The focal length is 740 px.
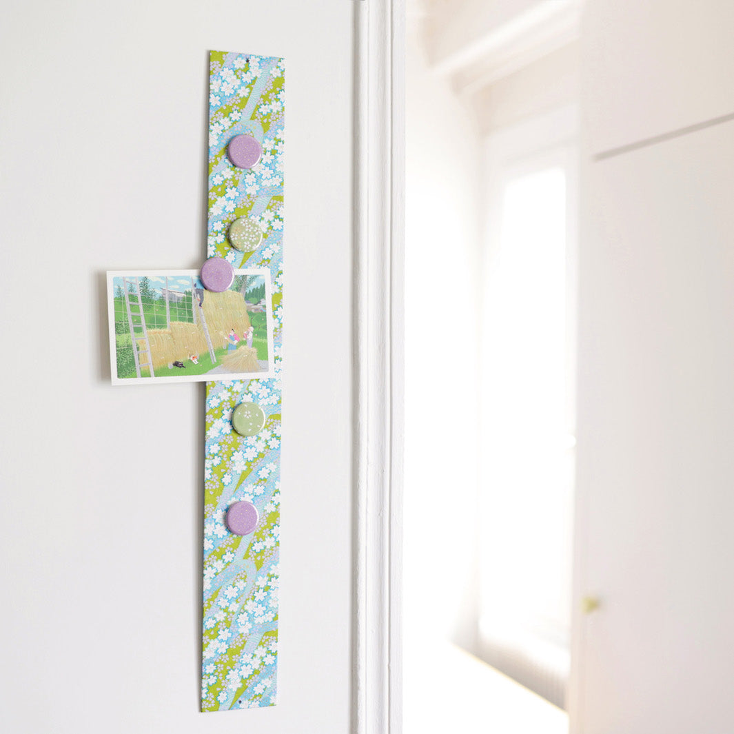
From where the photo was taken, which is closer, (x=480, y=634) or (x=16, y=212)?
(x=16, y=212)

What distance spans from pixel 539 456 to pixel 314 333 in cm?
196

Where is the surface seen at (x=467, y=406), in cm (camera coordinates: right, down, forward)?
(39, 15, 286)

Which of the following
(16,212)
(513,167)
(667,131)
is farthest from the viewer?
(513,167)

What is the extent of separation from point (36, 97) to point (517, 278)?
221 centimetres

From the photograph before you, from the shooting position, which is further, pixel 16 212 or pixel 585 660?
pixel 585 660

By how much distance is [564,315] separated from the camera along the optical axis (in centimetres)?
246

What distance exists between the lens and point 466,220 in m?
2.84

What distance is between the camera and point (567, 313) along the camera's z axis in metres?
2.44

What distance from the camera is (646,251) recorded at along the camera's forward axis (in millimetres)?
1475

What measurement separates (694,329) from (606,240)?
0.98 ft

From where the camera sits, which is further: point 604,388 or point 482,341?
point 482,341

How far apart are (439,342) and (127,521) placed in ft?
7.03

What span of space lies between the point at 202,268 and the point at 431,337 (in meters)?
2.10

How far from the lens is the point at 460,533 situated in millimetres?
2857

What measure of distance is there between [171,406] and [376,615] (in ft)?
1.05

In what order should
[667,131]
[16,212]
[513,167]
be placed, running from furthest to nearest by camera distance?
1. [513,167]
2. [667,131]
3. [16,212]

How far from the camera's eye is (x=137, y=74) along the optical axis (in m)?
0.70

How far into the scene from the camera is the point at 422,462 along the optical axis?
2754 mm

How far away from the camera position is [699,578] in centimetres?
137

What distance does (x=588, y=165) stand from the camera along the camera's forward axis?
5.29 ft

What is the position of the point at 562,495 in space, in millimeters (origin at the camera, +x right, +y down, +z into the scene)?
(649, 429, 2465)

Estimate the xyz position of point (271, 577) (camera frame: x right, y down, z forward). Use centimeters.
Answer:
(-10, 21, 75)
